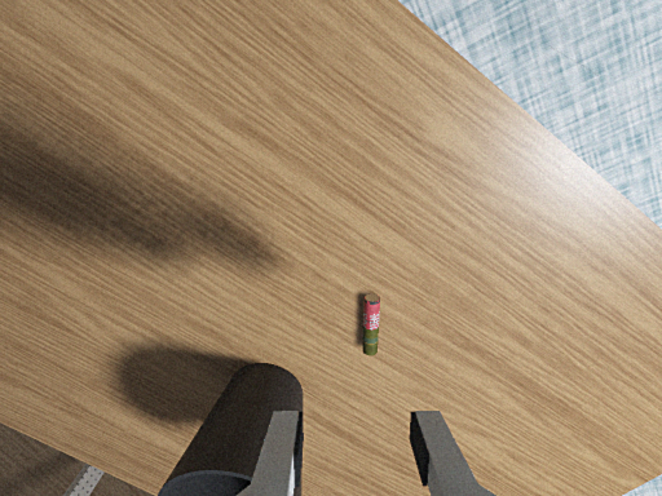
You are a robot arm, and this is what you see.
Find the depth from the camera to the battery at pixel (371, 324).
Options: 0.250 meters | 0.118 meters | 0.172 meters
0.250 meters

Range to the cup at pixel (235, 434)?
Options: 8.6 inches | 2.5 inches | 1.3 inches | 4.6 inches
8.6 inches

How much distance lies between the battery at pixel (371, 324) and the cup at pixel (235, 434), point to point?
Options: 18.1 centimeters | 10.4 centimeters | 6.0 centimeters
10.4 centimeters

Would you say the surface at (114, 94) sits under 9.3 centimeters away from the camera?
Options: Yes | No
No

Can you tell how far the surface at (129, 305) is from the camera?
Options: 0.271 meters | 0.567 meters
0.271 meters

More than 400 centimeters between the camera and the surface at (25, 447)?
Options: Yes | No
No

